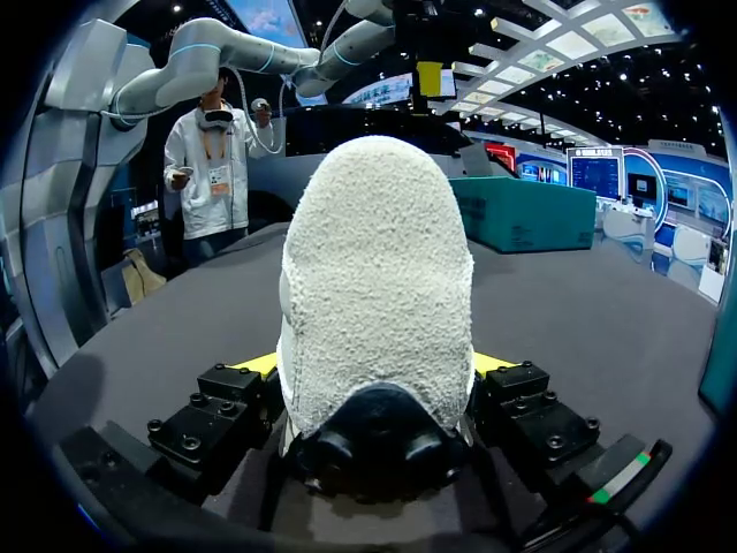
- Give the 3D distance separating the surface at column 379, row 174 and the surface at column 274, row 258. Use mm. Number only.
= 414
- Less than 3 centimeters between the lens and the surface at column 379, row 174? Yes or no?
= No.
